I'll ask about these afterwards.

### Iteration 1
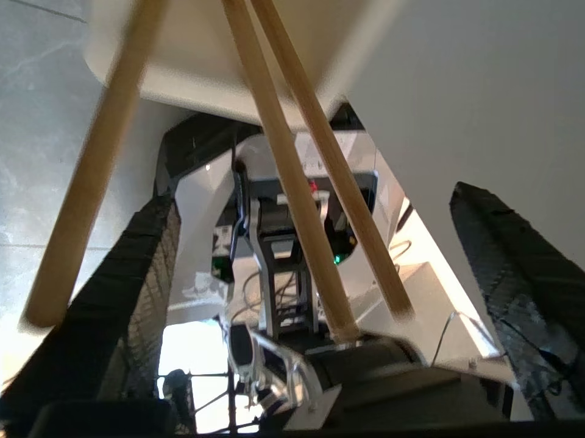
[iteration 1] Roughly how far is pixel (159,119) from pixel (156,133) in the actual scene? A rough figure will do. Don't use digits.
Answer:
four centimetres
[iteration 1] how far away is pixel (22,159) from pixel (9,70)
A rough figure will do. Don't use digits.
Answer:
twenty centimetres

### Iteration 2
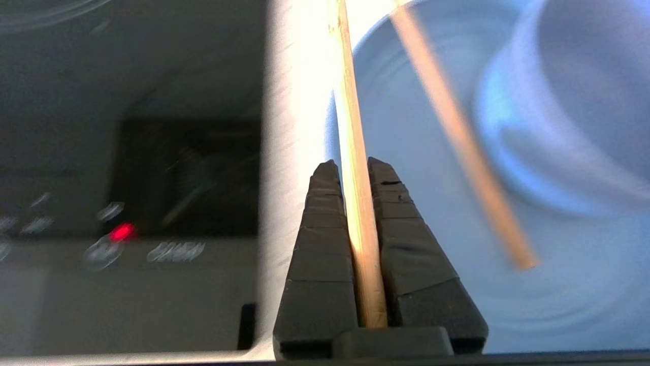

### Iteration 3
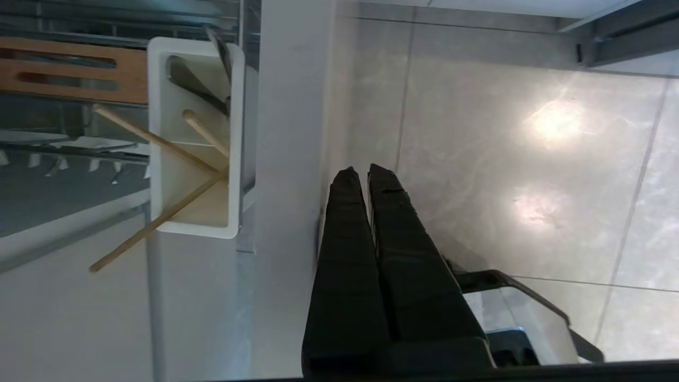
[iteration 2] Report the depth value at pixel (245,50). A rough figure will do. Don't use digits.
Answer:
eighteen centimetres
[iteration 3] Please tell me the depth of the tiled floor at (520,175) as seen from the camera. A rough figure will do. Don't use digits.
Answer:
eighty-six centimetres
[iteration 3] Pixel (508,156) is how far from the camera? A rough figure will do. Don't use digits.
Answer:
eighty-five centimetres
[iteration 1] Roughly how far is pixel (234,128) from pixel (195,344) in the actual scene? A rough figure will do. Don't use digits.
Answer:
one hundred twenty-two centimetres
